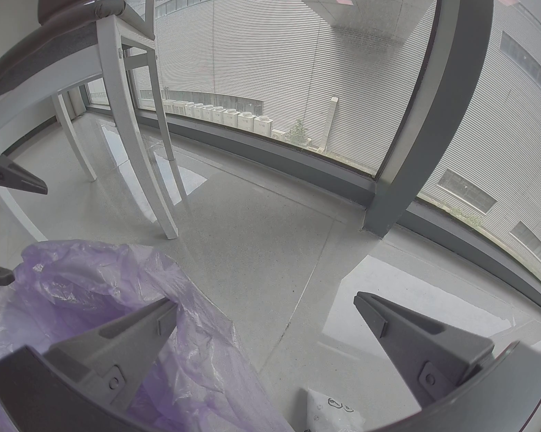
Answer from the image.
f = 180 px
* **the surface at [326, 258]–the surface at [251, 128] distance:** 51 centimeters
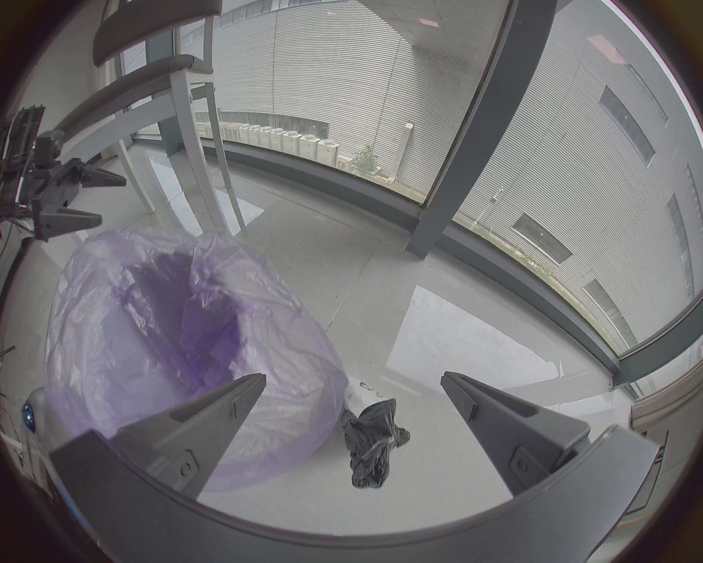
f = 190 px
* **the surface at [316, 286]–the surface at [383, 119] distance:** 50 centimeters
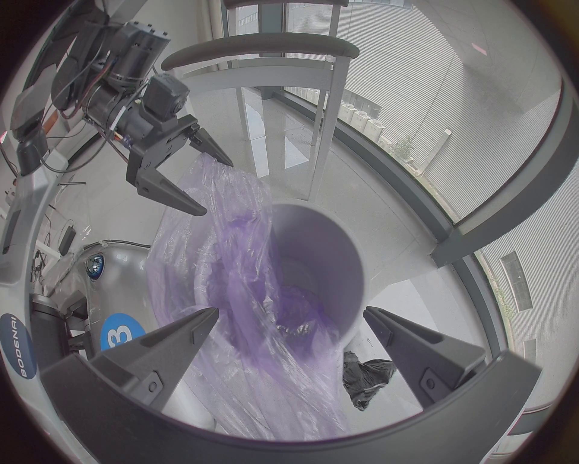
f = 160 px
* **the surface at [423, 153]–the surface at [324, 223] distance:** 58 centimeters
